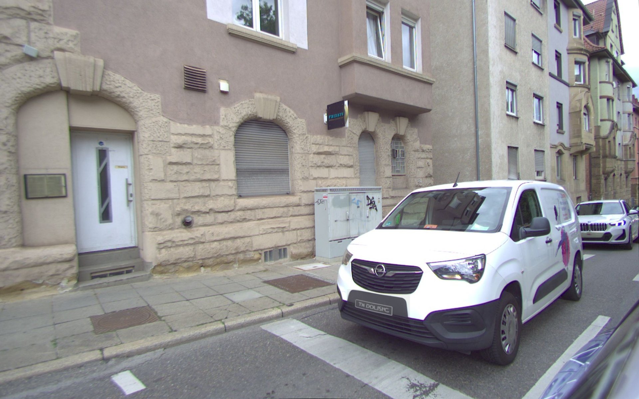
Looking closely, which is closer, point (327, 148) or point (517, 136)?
point (327, 148)

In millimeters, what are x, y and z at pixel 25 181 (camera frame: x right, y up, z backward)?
(-4313, 210, -4923)

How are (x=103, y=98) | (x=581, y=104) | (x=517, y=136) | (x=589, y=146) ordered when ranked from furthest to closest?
(x=589, y=146), (x=581, y=104), (x=517, y=136), (x=103, y=98)

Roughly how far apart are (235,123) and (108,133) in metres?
2.28

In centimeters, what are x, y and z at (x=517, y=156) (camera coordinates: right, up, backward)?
(1030, 193, -1684)

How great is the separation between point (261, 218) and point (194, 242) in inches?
60.5

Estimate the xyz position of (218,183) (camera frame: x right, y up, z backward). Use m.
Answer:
(-1.94, 0.24, -6.64)

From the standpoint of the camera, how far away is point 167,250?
19.4 feet

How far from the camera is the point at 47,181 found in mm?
5056

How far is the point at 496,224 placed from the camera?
11.4ft

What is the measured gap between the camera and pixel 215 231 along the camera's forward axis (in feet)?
21.2

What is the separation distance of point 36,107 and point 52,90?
0.34 meters

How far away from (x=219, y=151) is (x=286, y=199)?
1.87 metres

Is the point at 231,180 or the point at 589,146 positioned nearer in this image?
the point at 231,180

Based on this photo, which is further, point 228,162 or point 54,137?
point 228,162

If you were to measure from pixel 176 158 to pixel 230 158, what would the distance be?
1.10 meters

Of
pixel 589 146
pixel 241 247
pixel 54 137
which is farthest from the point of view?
pixel 589 146

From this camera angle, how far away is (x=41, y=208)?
16.5 feet

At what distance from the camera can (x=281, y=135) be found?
7.99 m

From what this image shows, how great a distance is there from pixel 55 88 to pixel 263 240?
14.3 ft

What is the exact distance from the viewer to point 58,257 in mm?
4900

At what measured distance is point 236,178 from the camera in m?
7.17

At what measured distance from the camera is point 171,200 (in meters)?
6.06
